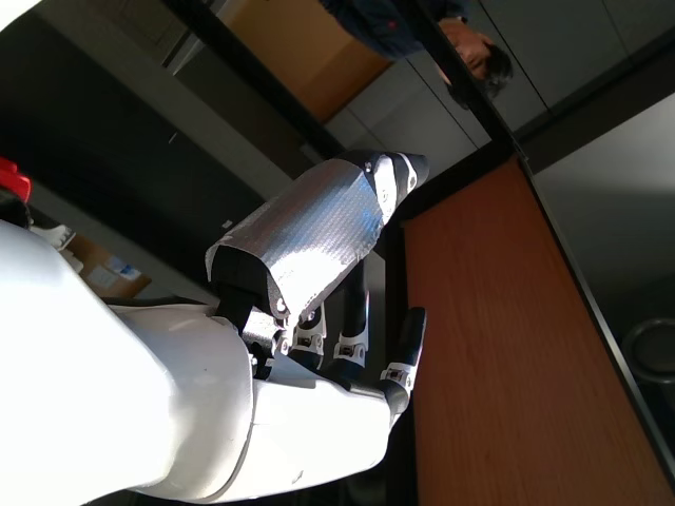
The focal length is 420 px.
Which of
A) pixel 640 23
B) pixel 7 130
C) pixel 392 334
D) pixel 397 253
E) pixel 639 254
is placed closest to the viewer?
pixel 392 334

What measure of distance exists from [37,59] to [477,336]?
2965 mm

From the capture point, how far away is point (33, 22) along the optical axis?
2.27m

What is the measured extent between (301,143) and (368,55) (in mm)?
650

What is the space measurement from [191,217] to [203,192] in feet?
0.81

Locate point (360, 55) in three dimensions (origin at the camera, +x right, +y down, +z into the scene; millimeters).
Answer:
(101, -1004, 2059)

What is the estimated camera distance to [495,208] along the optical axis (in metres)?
0.74

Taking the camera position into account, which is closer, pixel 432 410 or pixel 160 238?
pixel 432 410

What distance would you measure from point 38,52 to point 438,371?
2.92 meters

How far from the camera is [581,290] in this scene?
20.46 inches

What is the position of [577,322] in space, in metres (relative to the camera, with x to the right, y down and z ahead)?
(0.292, 0.082, 0.506)

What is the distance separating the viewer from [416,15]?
2.144ft

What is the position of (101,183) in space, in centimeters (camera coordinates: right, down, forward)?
(-164.6, -49.7, 283.7)

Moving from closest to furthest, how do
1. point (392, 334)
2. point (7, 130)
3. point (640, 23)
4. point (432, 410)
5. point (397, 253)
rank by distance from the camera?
point (432, 410) → point (392, 334) → point (397, 253) → point (640, 23) → point (7, 130)

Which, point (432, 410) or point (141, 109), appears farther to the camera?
point (141, 109)

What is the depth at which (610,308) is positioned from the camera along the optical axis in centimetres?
248.2

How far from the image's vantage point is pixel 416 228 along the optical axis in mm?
890

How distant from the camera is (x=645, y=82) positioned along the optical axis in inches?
68.99

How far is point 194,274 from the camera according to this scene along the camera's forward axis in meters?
3.03

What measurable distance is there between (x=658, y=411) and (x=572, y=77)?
1822 millimetres

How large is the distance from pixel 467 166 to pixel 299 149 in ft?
5.70

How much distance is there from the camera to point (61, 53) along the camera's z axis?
2358 mm
